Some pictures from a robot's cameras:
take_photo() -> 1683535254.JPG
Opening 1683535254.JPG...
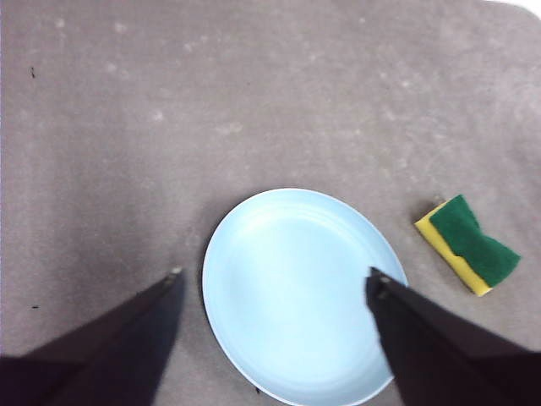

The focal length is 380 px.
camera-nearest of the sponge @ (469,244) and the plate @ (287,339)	The plate.
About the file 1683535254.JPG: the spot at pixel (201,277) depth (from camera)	13.6 inches.
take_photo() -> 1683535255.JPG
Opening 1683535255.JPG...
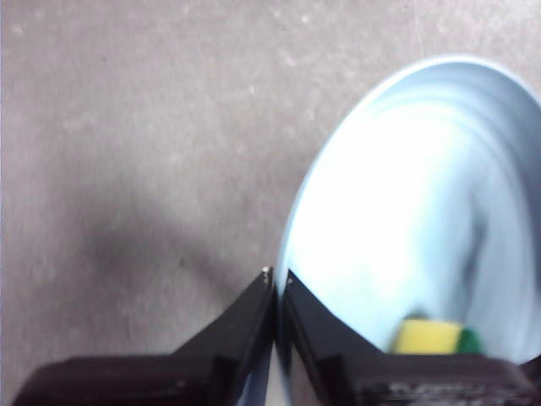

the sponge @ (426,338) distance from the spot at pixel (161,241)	8.9 inches.
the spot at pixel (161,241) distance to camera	12.7 inches.
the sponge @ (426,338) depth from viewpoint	6.5 inches.
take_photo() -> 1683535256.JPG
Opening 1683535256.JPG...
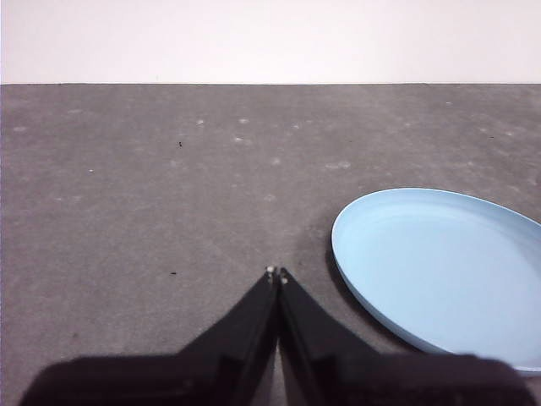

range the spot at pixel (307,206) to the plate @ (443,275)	5.6 inches.
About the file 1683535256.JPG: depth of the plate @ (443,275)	12.3 inches.
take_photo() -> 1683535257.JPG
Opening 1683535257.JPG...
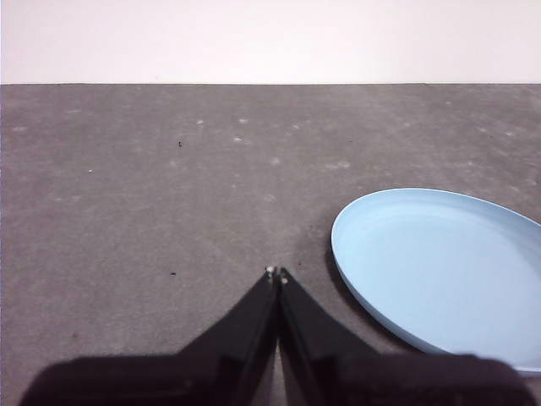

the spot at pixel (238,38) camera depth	28.2 inches.
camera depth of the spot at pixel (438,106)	27.7 inches.
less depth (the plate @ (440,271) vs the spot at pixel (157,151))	The plate @ (440,271).
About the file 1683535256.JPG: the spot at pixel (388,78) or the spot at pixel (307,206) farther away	The spot at pixel (388,78).
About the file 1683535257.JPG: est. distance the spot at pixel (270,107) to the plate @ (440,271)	16.7 inches.
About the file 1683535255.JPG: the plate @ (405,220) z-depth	6.6 inches.
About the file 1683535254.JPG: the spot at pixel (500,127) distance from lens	24.9 inches.
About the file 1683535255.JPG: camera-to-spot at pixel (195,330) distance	11.6 inches.
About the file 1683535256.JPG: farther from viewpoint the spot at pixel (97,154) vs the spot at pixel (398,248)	The spot at pixel (97,154).
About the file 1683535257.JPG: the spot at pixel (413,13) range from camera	29.6 inches.
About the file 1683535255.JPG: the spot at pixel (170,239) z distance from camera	12.8 inches.
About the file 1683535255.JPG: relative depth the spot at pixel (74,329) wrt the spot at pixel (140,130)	-3.8 inches.
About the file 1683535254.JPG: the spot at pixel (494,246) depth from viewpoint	16.5 inches.
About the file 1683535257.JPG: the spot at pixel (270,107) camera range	25.6 inches.
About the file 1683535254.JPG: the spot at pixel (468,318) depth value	16.4 inches.
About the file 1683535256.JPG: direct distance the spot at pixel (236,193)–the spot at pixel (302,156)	5.1 inches.
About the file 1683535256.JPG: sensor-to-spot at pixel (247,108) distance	25.2 inches.
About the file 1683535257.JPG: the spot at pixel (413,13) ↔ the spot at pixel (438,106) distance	7.9 inches.
